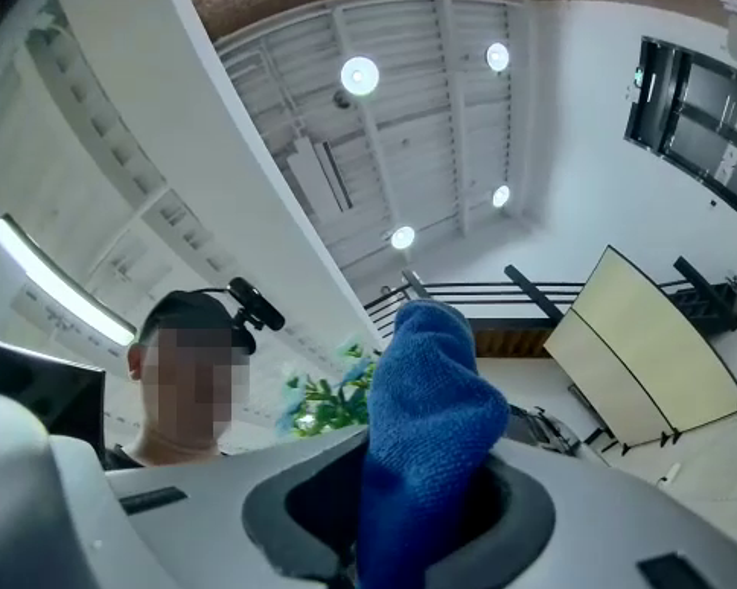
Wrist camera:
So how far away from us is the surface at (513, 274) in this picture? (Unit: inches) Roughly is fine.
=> 140 in.
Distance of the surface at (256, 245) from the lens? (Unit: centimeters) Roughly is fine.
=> 126 cm or so.
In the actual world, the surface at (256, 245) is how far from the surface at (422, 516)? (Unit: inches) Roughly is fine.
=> Best guess: 55 in.
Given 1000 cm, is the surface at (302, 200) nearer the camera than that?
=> Yes
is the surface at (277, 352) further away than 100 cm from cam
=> Yes
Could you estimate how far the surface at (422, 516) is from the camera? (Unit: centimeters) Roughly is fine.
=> About 6 cm from the camera.
